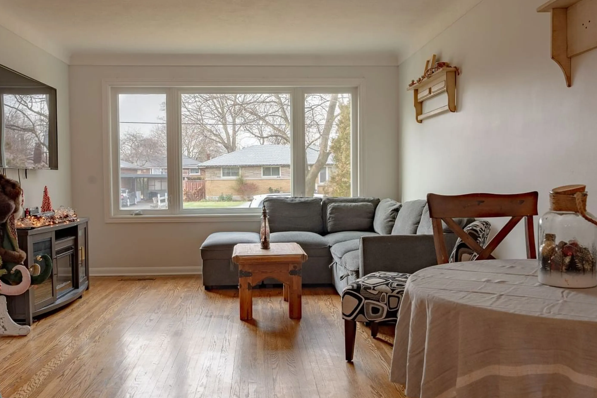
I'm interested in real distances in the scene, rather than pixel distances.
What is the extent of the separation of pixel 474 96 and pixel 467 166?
1.68ft

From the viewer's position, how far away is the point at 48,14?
4.20 m

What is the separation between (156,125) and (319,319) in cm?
310

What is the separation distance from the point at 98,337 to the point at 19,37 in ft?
8.87

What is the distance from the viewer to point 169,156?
18.9ft

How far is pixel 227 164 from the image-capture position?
5.85 metres

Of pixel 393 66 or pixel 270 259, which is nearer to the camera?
pixel 270 259

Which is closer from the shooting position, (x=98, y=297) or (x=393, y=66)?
(x=98, y=297)

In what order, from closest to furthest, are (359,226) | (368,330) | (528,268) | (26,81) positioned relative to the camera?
(528,268), (368,330), (26,81), (359,226)

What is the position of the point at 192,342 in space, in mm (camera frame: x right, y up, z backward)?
(-672, -911, -3292)

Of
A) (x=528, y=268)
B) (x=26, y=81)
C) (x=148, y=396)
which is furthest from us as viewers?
(x=26, y=81)

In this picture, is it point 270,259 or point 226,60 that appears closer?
point 270,259

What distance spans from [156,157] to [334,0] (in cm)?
281

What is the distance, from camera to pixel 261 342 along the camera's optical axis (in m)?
3.28

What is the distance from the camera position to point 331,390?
2557 mm

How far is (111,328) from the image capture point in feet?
11.9

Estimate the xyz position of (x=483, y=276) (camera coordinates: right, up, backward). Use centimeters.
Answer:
(58, -25, -166)

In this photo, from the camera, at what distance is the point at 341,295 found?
354 centimetres

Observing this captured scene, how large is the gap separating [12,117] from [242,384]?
284 centimetres

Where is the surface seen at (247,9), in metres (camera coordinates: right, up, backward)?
(-0.40, 1.50, -4.11)

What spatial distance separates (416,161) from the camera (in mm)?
5187

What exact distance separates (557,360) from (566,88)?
6.28 ft

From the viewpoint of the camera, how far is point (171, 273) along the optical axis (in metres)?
5.68
